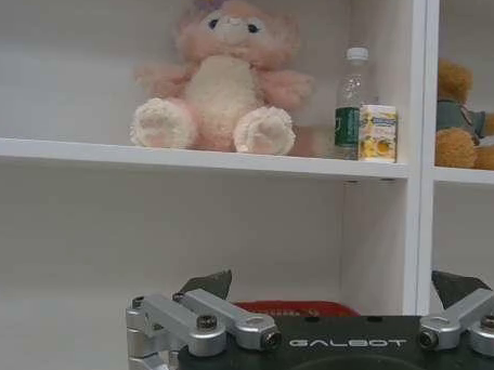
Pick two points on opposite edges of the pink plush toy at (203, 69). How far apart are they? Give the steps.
Real size ≈ 23.3 cm
Endpoints: (145, 66), (310, 77)
Size in the image = √((310 - 145)² + (77 - 66)²) = 165 px
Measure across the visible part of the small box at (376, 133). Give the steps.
Real size ≈ 4.9 cm
Endpoints: (359, 133), (395, 133)
Size in the image = 395 - 359 = 36 px
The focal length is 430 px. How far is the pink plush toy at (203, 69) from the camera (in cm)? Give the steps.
Depth = focal length × real size / size in the image = 430 × 23.3 / 165 = 60.7 cm
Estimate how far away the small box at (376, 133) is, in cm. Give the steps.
Depth = focal length × real size / size in the image = 430 × 4.9 / 36 = 58.5 cm
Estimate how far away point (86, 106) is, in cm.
65.8
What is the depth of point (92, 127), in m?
0.66
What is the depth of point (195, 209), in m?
0.70
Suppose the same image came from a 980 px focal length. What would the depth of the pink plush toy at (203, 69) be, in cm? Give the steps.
Depth = focal length × real size / size in the image = 980 × 23.3 / 165 = 138.4 cm
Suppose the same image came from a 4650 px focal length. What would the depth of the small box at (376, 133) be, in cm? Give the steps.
Depth = focal length × real size / size in the image = 4650 × 4.9 / 36 = 632.9 cm
